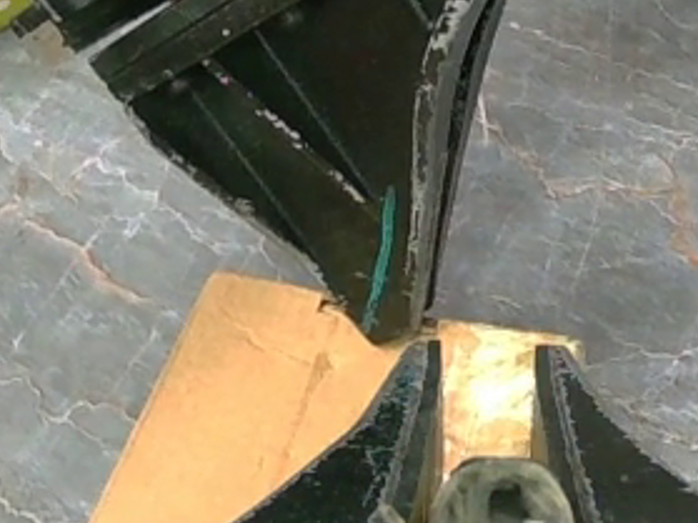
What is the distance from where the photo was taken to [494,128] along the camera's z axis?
1.015 ft

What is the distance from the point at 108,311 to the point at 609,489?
0.241 m

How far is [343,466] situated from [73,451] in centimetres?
20.6

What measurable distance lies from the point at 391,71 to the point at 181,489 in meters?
0.107

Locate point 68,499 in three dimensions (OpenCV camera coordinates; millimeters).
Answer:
(-75, 65, 285)

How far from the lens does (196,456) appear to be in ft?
0.746

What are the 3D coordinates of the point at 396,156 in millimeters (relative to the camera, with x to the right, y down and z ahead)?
(9, -20, 187)

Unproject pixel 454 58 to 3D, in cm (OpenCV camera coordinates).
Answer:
(1.9, -3.6, 17.3)

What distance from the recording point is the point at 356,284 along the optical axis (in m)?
0.213

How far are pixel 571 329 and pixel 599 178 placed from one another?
5.1 centimetres

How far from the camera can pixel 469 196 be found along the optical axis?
299 mm

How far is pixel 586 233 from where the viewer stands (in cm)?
28.2

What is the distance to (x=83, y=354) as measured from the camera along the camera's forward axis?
309 mm

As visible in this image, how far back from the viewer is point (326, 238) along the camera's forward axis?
20.7cm

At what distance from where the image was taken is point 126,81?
0.184 meters

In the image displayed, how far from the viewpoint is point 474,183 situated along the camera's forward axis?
301 millimetres

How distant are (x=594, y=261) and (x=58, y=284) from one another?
167 mm
